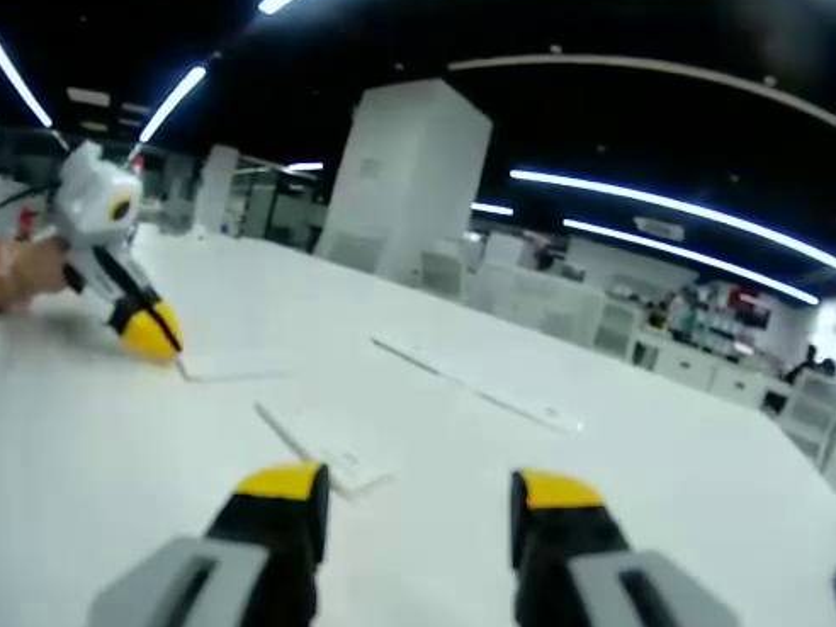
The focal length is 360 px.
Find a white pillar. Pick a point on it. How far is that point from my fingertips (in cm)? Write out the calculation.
Where the fingertips would meet: at (442, 444), depth ≈ 12.8 cm
White pillar: at (406, 184), depth ≈ 295.4 cm
Ahead = object depth − fingertip depth = 295.4 − 12.8 = 282.6 cm
Right of the fingertips ≈ -5.7 cm
Down from the fingertips ≈ -104.0 cm
Straight-line distance = √(ahead² + right² + down²) = √(282.6² + (-5.7)² + (-104.0)²) = 301.2 cm
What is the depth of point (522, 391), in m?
0.379
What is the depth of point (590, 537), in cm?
6.1
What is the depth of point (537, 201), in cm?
442.4
